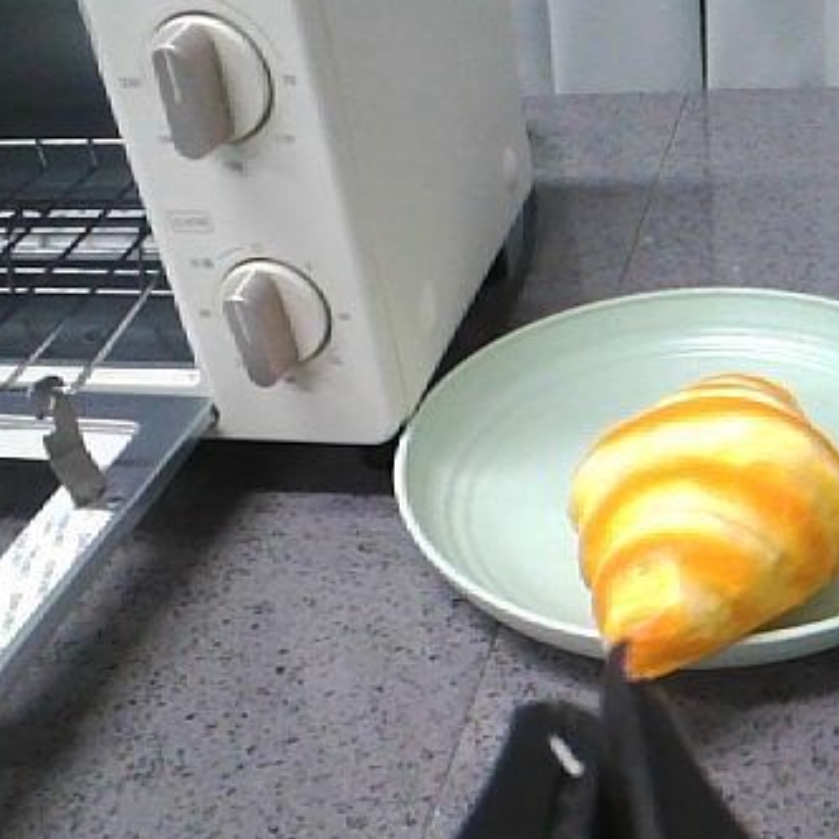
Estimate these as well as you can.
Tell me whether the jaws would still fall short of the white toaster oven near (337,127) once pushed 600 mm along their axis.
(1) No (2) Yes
1

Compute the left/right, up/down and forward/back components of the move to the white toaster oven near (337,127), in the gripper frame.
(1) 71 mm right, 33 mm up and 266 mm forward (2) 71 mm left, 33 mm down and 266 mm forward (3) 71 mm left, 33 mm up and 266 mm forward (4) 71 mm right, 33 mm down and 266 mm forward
3

